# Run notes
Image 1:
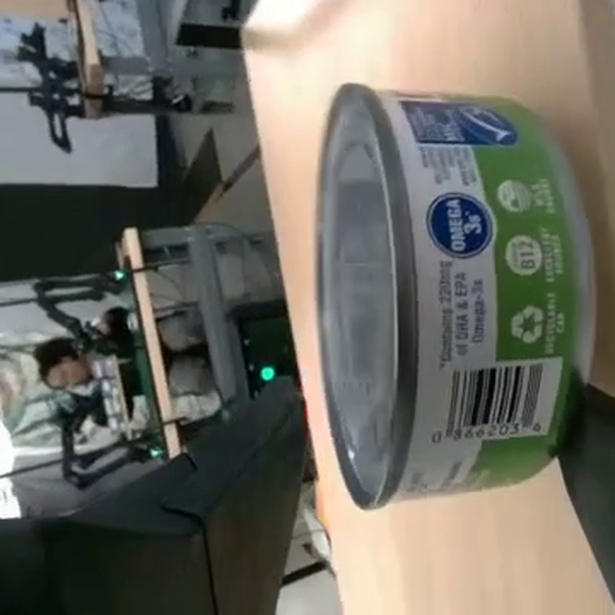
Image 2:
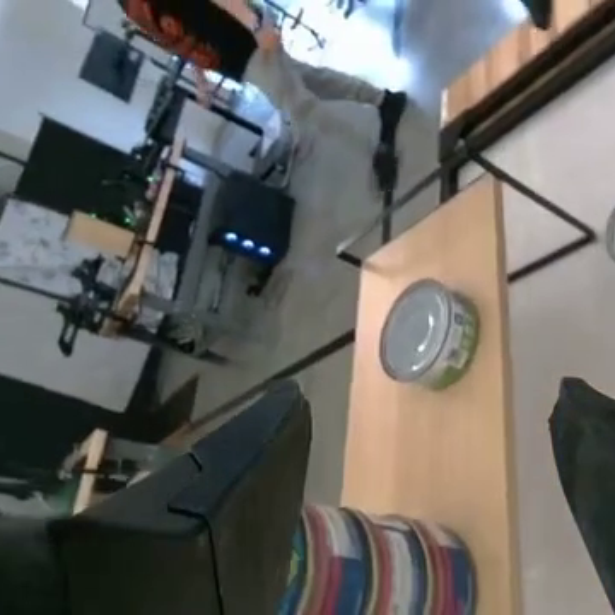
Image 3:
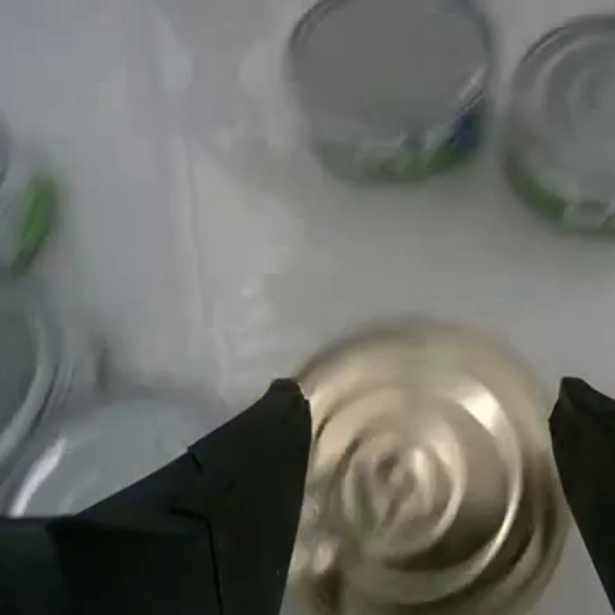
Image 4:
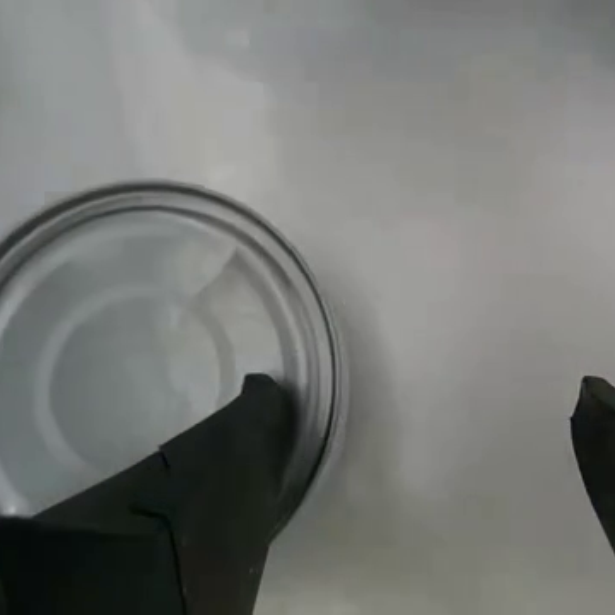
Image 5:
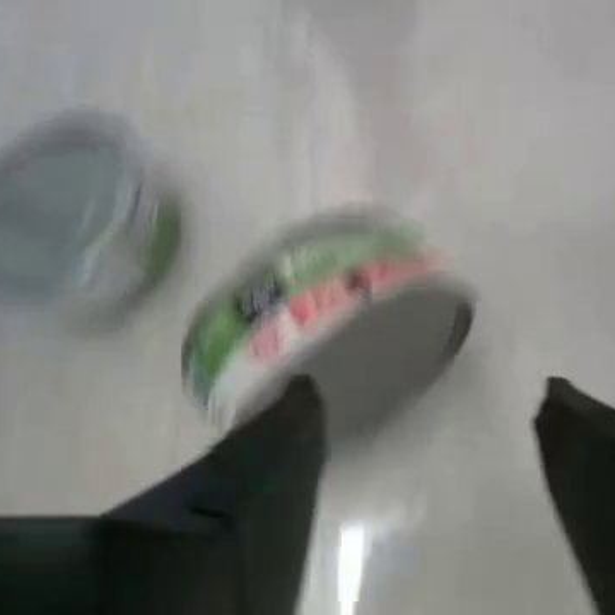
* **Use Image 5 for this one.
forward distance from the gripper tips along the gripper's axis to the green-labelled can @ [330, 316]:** 28 millimeters.
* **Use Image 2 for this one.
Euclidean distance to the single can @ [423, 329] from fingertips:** 322 millimeters.
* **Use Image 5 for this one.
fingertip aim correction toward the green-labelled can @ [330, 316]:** Left by 22 millimeters / up by 9 millimeters.
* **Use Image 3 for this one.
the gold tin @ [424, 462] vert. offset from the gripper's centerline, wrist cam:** Down by 33 millimeters.
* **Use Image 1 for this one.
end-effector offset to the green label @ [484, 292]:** Right by 7 millimeters / up by 28 millimeters / back by 12 millimeters.
